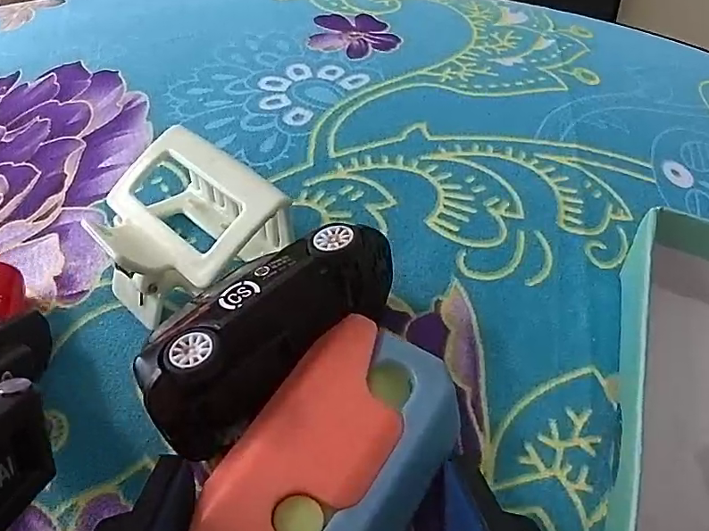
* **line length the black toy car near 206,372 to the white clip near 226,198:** 5.8 cm
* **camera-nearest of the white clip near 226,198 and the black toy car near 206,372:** the black toy car
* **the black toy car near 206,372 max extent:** 6.9 cm
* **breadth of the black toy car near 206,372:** 2.6 cm
